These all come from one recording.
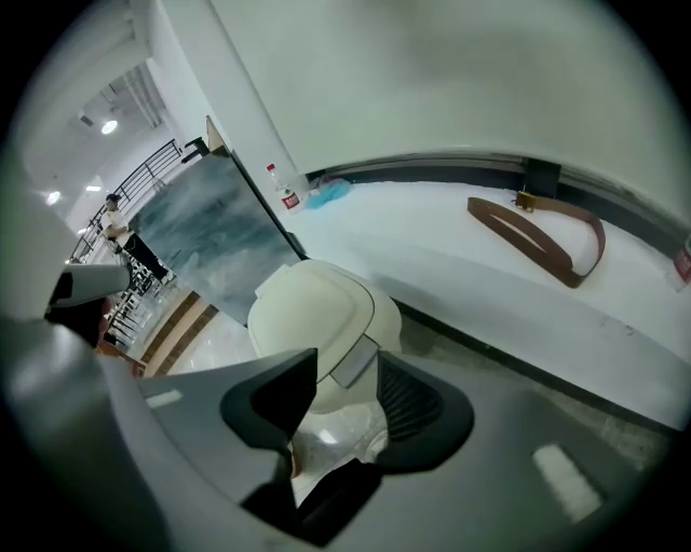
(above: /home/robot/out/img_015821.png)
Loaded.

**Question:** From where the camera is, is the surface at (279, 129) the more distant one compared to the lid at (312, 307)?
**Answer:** yes

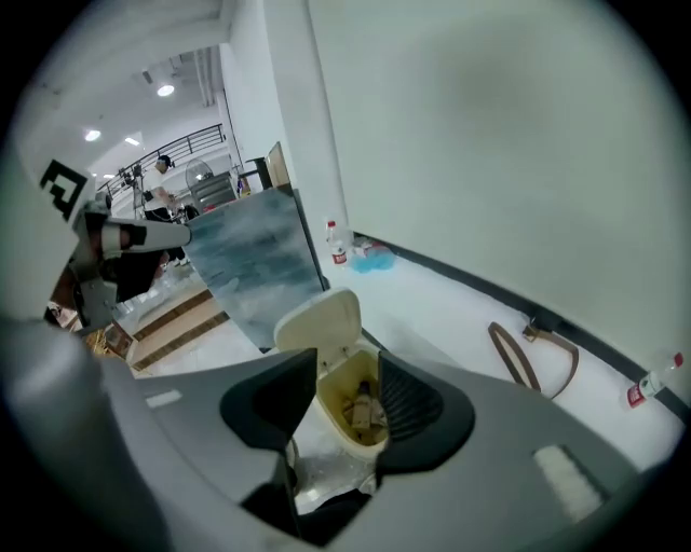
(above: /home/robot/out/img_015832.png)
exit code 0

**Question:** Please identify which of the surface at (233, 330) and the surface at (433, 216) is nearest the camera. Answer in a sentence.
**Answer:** The surface at (433, 216) is nearer.

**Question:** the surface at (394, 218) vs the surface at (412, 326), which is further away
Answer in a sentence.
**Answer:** The surface at (394, 218) is further.

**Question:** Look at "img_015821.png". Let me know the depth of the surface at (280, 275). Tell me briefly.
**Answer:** Close to 35.8 cm.

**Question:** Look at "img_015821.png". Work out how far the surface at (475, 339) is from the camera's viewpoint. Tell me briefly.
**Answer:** Depth: 38.2 cm.

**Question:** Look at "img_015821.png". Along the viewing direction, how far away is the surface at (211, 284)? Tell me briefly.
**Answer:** 61.9 cm or so.

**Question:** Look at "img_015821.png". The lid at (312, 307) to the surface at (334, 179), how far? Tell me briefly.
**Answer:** Close to 64.9 cm.

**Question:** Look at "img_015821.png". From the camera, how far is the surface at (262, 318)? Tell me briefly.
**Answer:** 27.6 cm.

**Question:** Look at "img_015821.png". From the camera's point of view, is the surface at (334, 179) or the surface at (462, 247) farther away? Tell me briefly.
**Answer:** Looks like the surface at (334, 179).

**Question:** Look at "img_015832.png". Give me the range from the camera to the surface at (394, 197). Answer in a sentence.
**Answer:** It's 54.0 cm away.

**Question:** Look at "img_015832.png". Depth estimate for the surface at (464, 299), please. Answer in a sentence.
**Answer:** It's 48.8 cm away.

